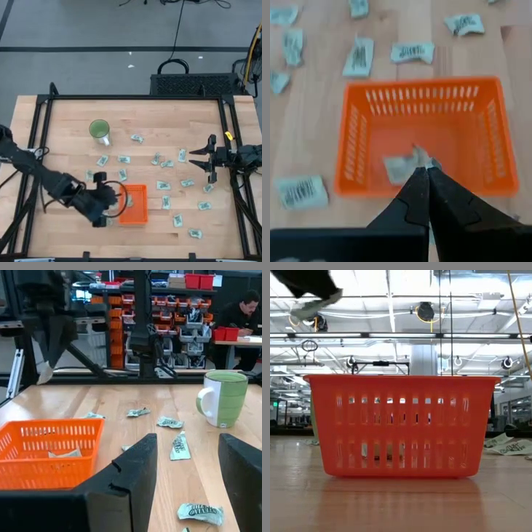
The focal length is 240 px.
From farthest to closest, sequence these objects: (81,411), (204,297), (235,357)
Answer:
(235,357)
(204,297)
(81,411)

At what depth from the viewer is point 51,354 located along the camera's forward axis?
0.375 metres

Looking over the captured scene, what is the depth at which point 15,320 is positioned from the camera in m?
0.409

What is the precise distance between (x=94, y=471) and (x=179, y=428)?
0.206 metres

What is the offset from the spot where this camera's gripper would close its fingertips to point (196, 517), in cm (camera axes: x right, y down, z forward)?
(4.9, 11.6, 15.6)

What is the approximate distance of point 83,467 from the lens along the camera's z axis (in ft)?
0.998

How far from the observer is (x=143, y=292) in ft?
2.143

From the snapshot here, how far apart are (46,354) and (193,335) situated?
6.435ft

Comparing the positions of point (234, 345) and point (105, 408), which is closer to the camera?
point (105, 408)

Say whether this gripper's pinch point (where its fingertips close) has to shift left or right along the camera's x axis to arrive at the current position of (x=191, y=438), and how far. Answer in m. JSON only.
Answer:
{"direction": "right", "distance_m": 0.089}

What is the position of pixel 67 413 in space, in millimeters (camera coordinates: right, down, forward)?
(-143, 28, 565)

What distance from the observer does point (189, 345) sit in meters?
2.174

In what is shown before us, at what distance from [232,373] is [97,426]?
0.290m

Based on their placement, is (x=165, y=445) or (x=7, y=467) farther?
(x=165, y=445)

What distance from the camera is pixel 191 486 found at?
320 millimetres

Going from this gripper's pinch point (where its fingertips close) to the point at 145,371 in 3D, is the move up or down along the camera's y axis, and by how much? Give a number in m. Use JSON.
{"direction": "up", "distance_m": 0.113}

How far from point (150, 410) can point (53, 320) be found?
0.289 meters

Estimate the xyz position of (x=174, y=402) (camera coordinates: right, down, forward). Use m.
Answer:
(0.114, 0.003, 0.606)

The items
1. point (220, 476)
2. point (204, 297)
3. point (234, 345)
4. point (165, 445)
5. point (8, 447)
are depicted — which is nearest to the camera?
point (220, 476)

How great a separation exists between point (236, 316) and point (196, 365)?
63.5cm

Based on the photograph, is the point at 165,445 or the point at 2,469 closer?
the point at 2,469

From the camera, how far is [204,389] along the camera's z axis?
442 millimetres

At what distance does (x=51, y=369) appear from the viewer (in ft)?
1.251

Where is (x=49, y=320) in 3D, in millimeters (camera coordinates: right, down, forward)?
(-124, -124, 384)

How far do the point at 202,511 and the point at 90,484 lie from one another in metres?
0.247

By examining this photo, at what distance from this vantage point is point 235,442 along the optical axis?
0.088 metres

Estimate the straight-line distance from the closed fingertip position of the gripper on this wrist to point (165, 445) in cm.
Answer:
32.1
